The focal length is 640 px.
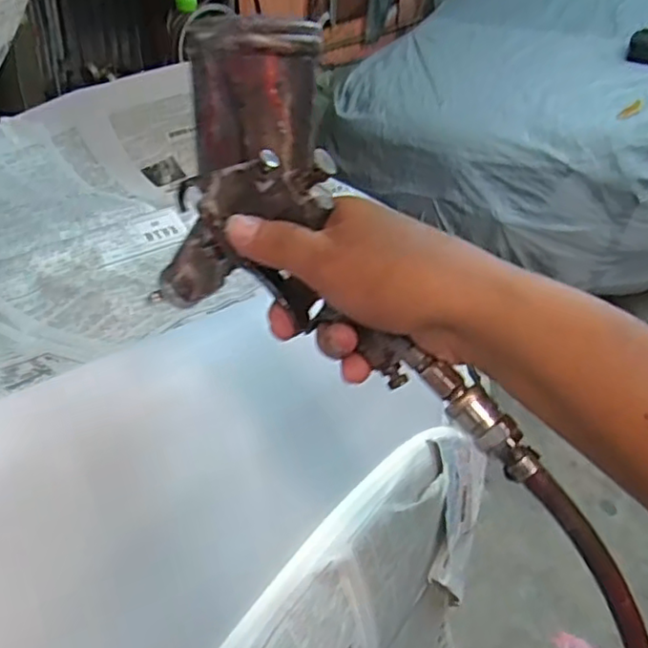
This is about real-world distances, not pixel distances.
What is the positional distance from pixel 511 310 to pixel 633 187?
8.842ft

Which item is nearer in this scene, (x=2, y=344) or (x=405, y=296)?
(x=405, y=296)

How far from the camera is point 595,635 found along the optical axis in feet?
5.636

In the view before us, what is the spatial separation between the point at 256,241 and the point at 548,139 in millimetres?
2590

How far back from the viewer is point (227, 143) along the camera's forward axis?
377 mm

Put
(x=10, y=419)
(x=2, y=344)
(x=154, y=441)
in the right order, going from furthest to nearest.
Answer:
(x=2, y=344) → (x=154, y=441) → (x=10, y=419)

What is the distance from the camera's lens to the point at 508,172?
2.668 meters

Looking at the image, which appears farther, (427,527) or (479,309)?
(427,527)

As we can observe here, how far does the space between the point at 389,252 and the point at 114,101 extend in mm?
837

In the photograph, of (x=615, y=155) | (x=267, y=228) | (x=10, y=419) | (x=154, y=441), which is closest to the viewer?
(x=267, y=228)

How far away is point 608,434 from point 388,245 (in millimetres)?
126

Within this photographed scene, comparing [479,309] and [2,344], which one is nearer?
[479,309]

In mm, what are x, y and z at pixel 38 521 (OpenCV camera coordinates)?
(-168, 116, 364)

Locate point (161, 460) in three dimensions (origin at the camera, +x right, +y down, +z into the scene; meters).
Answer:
(-0.117, 0.098, 0.451)

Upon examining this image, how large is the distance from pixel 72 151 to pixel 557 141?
212.5 cm

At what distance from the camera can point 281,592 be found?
542 mm

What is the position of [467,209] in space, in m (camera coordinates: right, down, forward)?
(0.613, -0.492, 2.806)

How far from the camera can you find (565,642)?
172.4cm

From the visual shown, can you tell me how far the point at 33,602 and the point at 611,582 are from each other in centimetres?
31.0

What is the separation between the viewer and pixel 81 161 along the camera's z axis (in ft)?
3.184

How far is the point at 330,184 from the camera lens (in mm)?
1230

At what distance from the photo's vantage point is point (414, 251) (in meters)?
0.293

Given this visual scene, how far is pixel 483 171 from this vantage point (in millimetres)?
2707
